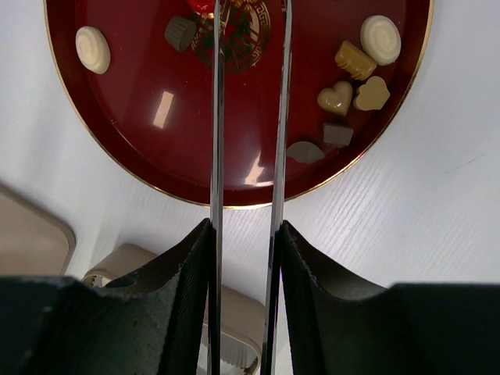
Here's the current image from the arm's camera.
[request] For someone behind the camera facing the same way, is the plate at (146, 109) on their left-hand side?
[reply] yes
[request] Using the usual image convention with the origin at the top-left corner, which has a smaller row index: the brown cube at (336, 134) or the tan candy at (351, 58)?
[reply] the tan candy
